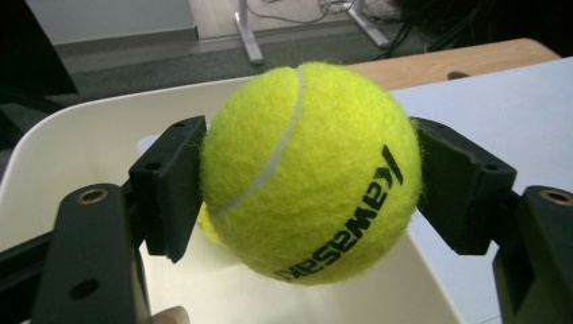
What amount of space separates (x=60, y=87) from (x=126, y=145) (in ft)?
3.83

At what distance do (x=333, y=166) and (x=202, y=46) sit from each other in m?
1.76

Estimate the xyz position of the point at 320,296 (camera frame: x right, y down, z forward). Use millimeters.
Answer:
(31, 115, 247)

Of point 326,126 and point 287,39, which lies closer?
point 326,126

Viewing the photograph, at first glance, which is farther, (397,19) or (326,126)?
(397,19)

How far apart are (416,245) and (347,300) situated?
108mm

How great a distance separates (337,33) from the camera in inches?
72.98

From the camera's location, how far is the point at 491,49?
0.59 meters

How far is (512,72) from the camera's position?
502 millimetres

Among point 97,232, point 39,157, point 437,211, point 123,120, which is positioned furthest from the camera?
point 123,120

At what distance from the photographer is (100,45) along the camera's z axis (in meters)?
1.48

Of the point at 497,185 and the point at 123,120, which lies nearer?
the point at 497,185

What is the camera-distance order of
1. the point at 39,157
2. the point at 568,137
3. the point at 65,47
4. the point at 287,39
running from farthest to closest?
the point at 287,39 > the point at 65,47 > the point at 568,137 > the point at 39,157

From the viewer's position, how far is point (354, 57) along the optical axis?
169.2cm

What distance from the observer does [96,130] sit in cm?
19.7

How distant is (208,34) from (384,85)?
1.51 m

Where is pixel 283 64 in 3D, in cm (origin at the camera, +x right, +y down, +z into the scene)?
(-1.0, -52.9, 158.6)

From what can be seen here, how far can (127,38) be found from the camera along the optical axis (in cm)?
150.1

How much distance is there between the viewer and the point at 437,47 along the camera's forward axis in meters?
1.50

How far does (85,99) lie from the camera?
1305mm

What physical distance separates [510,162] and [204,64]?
1.46m

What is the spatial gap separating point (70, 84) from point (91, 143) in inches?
45.39

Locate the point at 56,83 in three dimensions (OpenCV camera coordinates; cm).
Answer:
(-84.3, -28.9, 106.8)
